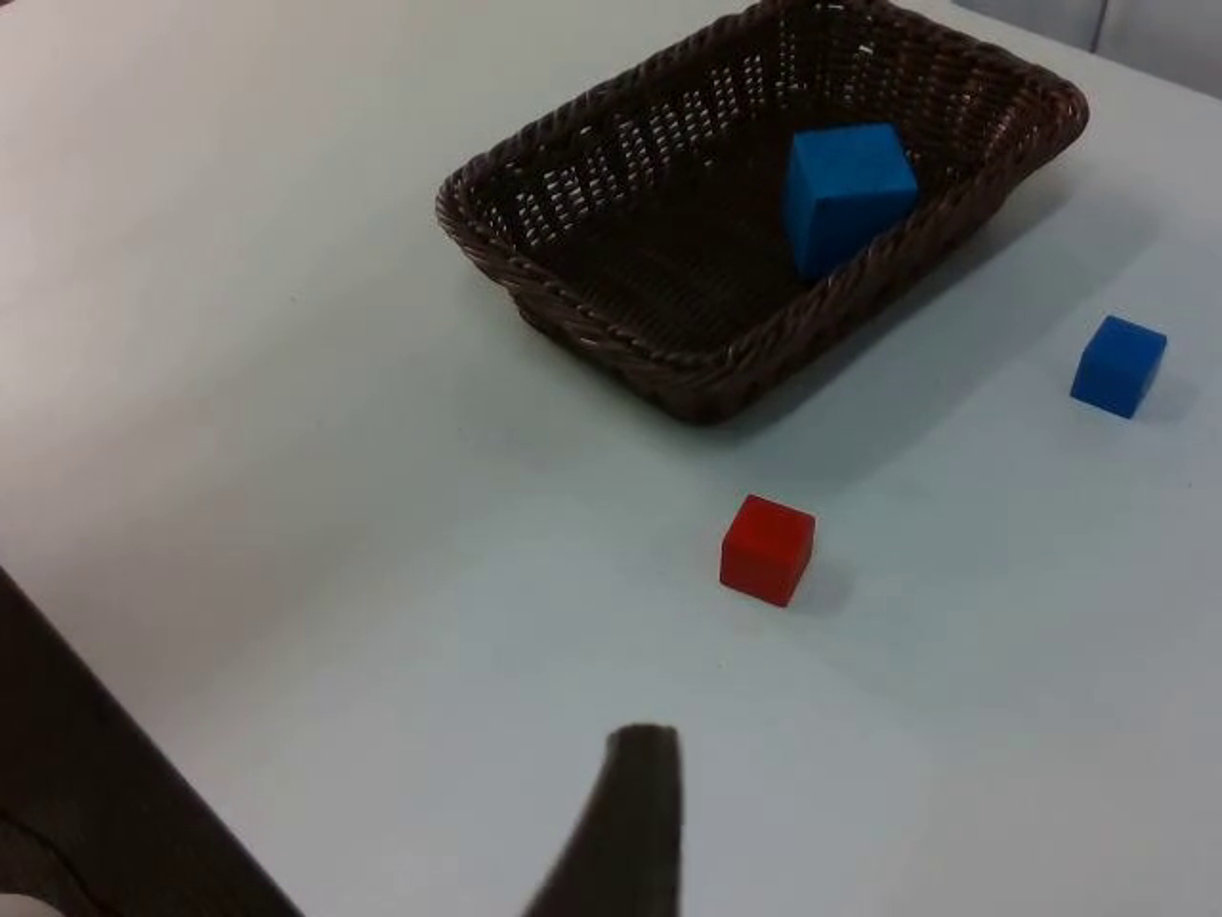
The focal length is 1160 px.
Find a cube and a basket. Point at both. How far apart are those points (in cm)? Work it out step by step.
Cube: at (850, 191), depth ≈ 54.4 cm
Basket: at (621, 344), depth ≈ 48.9 cm
Offset in the image plane ≈ 13.2 cm
Depth offset = 54.4 − 48.9 = 5.5 cm
Total distance = √(offset in the image plane² + depth offset²) = √(13.2² + 5.5²) = 14.3 cm
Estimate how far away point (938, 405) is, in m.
0.544
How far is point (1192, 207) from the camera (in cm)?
63.5
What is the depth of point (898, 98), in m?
0.655
